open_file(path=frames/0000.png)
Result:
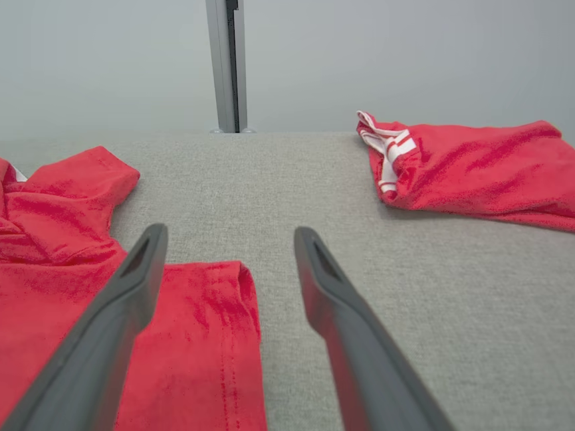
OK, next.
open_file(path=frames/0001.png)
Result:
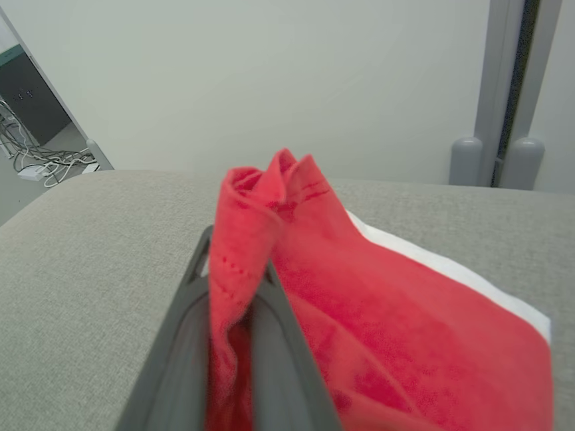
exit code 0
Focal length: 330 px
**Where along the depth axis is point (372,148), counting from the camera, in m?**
0.594 metres

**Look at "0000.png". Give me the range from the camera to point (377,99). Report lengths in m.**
0.678 metres

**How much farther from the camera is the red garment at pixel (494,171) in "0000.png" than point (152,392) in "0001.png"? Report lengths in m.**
0.226 metres

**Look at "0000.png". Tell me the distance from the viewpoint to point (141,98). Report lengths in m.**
0.659 metres

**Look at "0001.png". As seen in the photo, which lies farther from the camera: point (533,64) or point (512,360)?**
point (533,64)

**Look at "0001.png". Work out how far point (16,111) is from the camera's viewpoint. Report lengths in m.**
1.536 metres

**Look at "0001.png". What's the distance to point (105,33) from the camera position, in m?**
0.634 metres

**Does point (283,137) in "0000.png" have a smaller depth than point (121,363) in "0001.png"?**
no

